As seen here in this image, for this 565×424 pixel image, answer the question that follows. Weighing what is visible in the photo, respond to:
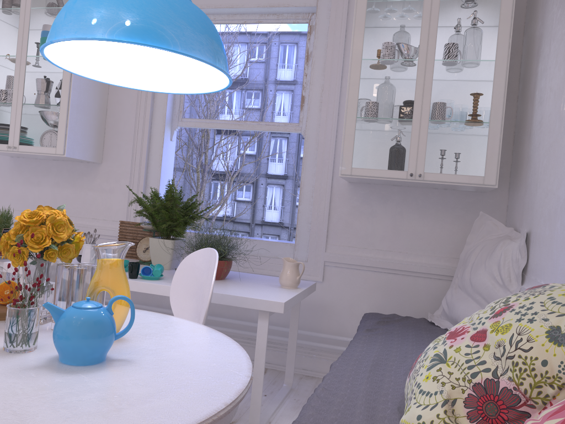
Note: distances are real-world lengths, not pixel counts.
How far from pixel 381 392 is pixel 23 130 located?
9.51 ft

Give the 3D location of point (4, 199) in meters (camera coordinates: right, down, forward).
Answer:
(-2.15, -0.10, 3.78)

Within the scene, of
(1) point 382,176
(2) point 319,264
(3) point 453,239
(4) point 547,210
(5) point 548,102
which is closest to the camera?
(4) point 547,210

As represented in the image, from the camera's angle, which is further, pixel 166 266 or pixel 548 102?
pixel 166 266

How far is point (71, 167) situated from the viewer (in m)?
3.63

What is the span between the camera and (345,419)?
131 centimetres

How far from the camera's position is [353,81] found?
8.87 ft

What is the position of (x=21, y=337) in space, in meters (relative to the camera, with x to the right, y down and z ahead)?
(-0.62, 0.30, 1.16)

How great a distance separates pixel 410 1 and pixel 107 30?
6.27 feet

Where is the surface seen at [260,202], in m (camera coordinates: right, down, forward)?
(-0.30, -0.13, 6.75)

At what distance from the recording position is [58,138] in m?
3.20

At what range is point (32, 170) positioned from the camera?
12.2ft

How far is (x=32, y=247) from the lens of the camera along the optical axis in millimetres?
1348

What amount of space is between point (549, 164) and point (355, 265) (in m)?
1.33

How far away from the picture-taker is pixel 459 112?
2559 millimetres

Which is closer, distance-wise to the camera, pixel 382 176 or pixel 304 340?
pixel 382 176

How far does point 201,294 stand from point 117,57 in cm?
95

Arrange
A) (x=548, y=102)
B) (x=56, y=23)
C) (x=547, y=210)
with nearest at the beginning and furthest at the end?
(x=56, y=23), (x=547, y=210), (x=548, y=102)

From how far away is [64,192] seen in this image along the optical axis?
3.64 meters

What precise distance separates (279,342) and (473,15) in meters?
2.23

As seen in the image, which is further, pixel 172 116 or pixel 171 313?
pixel 172 116

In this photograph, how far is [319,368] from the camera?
3.10m

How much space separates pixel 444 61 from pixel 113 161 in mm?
2326
